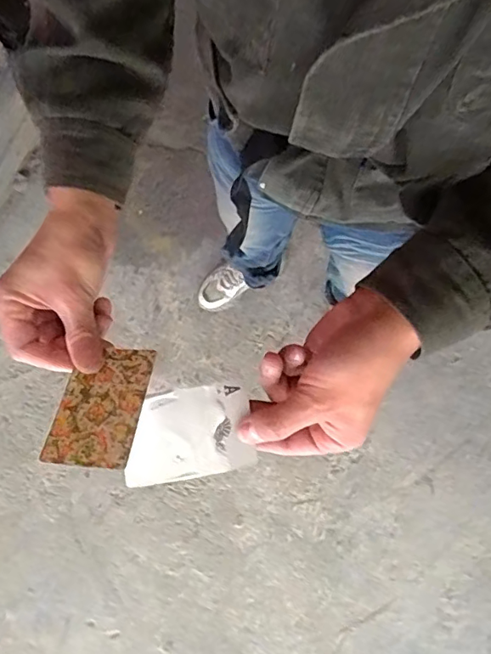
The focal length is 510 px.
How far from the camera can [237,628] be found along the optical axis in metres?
1.272

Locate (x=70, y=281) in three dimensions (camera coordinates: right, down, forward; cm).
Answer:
(-11.9, -3.1, 34.9)

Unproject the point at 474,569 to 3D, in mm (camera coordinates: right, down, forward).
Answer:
(583, 618, 1310)

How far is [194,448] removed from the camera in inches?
12.95

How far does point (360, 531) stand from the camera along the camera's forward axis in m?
1.320

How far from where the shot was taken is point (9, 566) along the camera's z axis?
51.70 inches

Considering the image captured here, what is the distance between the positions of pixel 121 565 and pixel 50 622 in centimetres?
20.9

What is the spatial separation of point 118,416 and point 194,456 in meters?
0.055

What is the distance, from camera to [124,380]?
34.7cm

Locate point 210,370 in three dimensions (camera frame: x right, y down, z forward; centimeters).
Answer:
(-9.6, 11.9, 140.3)

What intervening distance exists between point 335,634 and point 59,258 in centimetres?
127.1

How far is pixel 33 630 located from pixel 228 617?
1.571ft

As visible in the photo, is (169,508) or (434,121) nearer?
(434,121)

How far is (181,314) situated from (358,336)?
116.2cm

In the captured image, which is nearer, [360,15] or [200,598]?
[360,15]

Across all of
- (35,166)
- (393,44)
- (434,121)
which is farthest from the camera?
(35,166)

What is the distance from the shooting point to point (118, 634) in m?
1.264

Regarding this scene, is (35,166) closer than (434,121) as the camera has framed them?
No

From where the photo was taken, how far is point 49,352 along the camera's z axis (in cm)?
35.9

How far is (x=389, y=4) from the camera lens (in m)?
0.217

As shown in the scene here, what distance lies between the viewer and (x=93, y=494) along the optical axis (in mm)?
1365

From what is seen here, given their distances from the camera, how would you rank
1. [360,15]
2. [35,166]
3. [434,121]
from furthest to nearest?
1. [35,166]
2. [434,121]
3. [360,15]

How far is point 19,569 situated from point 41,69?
4.337ft
